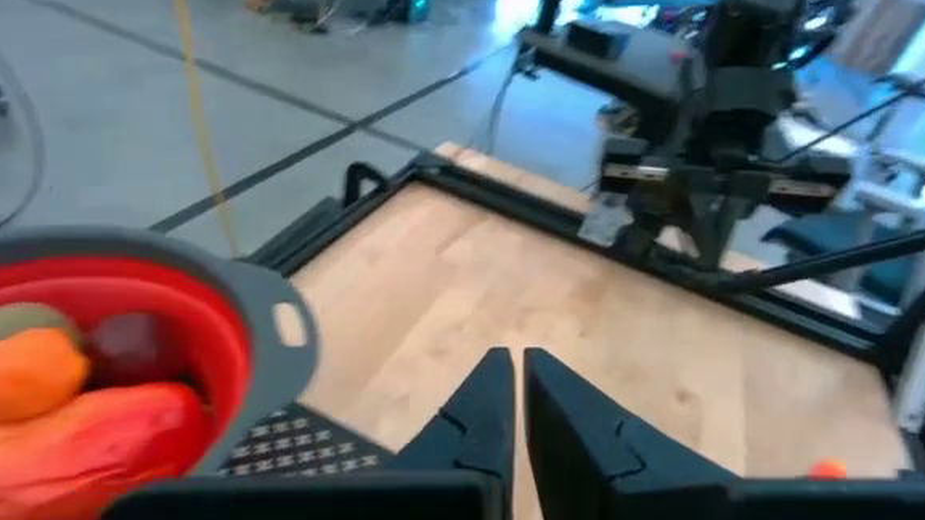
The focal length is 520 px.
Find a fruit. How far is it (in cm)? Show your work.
Pixel: (23, 374)
Opposite edges: (8, 339), (39, 415)
Apparent size = √((39 - 8)² + (415 - 339)²) = 82 px
True size ≈ 3.5 cm
Depth = focal length × true size / apparent size = 520 × 3.5 / 82 = 22.2 cm
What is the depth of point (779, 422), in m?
0.59
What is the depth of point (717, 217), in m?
0.40
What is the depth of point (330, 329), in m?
0.56
